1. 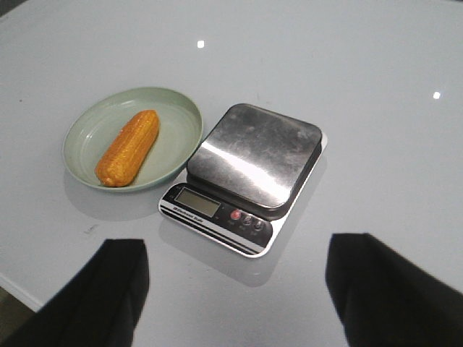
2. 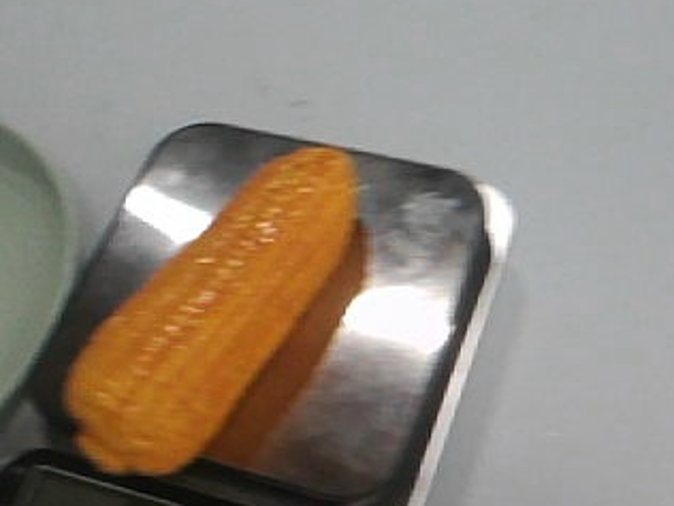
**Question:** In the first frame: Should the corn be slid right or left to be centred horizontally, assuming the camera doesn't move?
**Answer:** right

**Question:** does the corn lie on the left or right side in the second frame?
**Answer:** left

